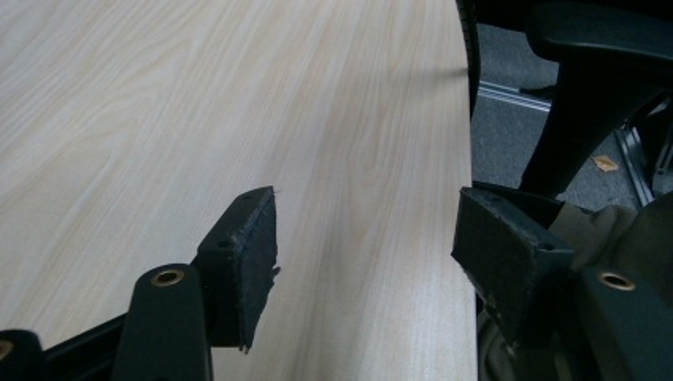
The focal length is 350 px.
pixel x=480, y=100 observed depth ... 1.352 metres
measured depth of pixel x=500, y=129 ... 1.276 metres
pixel x=88, y=102 depth ... 0.236 metres
lens-to-pixel x=453, y=357 distance ... 0.169 metres
deeper of pixel x=556, y=227 and pixel x=267, y=199 ... pixel x=556, y=227
pixel x=413, y=254 camera distance ... 0.199 metres
